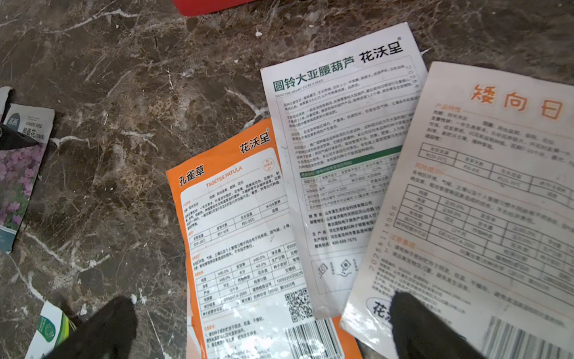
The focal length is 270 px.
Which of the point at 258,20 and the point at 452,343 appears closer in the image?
the point at 452,343

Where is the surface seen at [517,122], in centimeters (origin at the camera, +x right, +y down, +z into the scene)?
(13.1, -3.2, 16.5)

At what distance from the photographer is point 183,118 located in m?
0.248

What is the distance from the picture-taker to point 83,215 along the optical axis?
267mm

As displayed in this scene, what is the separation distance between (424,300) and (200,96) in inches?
8.89

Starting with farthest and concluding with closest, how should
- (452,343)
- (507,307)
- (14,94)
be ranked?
(14,94) → (507,307) → (452,343)

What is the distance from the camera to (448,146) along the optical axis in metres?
0.171

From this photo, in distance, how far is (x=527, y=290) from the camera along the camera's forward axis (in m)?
0.153

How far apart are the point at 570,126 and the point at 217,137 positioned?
0.751 feet

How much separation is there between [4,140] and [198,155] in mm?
206

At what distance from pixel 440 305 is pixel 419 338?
3.44 inches

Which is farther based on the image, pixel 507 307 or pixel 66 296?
pixel 66 296

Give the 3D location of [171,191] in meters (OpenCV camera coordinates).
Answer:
(-0.104, 0.009, 0.230)

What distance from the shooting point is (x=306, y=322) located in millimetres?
179

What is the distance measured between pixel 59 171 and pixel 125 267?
0.155 m

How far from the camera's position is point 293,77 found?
0.209 m

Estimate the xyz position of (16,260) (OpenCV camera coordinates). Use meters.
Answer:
(-0.319, 0.089, 0.289)

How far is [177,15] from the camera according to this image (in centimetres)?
27.4

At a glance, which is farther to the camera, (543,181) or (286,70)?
(286,70)

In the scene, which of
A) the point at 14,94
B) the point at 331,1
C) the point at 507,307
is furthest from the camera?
the point at 14,94

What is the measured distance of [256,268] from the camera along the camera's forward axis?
0.192 m

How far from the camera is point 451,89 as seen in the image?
0.581 ft
